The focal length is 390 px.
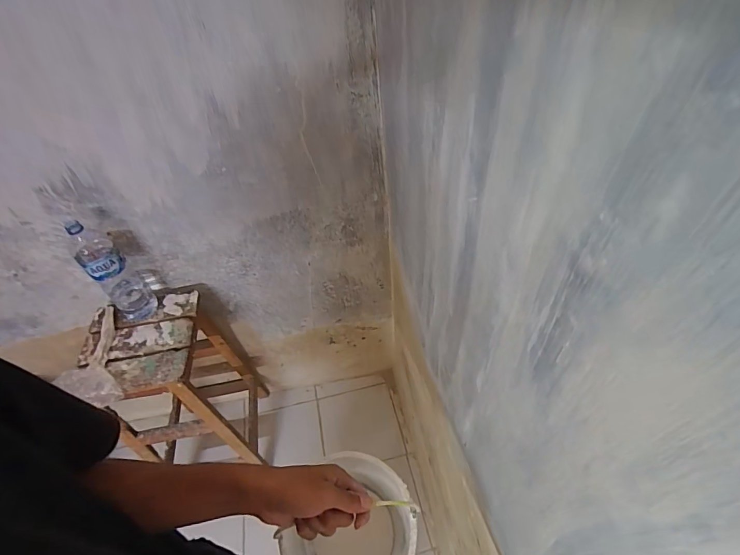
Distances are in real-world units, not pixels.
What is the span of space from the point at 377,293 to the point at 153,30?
0.872m

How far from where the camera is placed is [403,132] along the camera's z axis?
0.698 meters

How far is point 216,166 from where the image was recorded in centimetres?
90.0

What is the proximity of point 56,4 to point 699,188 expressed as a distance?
1027 mm

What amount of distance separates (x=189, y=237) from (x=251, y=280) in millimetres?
215

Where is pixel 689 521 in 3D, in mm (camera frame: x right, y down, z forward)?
(173, 132, 209)

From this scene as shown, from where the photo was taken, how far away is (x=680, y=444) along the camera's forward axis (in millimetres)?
207

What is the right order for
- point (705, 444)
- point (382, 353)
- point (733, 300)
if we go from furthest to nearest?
point (382, 353), point (705, 444), point (733, 300)

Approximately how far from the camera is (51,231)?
0.973 m

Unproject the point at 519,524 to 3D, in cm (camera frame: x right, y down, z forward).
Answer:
(19.0, 31.3, 49.1)

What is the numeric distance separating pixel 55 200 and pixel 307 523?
3.103 ft

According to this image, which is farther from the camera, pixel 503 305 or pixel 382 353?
pixel 382 353

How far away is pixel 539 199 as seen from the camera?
29.9 cm

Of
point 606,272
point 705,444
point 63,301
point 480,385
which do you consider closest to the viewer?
point 705,444

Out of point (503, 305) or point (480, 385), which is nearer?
point (503, 305)

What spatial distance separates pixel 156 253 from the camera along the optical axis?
3.470ft

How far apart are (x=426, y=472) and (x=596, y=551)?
1051mm

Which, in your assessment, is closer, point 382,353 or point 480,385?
point 480,385

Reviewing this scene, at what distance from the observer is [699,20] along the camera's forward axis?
0.503 ft

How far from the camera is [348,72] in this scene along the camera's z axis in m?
0.763

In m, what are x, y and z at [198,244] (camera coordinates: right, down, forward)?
(-0.470, -0.090, 1.059)

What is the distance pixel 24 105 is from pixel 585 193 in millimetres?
1048

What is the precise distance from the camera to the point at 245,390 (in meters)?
1.510
